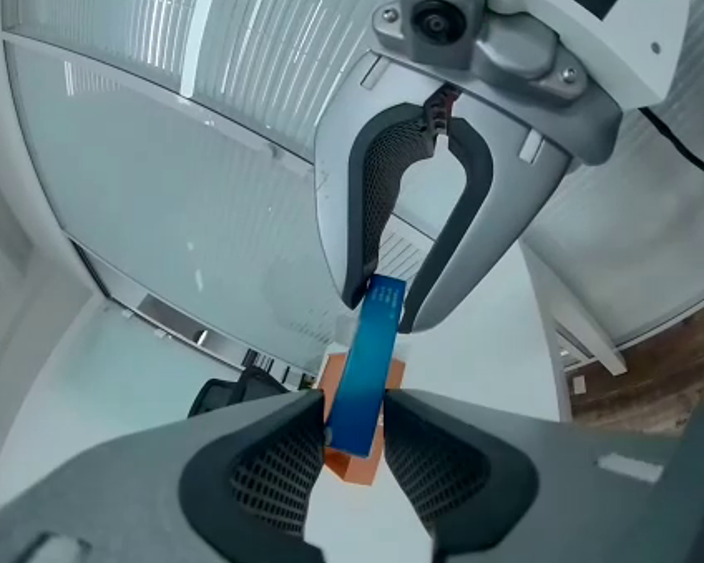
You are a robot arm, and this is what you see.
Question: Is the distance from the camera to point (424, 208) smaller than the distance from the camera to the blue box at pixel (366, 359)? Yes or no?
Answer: No.

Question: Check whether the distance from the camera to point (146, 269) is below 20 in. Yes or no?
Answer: No.

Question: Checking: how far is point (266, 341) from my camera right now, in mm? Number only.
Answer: 1155

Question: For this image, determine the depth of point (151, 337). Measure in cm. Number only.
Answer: 177

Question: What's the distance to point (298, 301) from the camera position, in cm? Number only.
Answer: 83

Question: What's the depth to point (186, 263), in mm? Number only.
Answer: 821

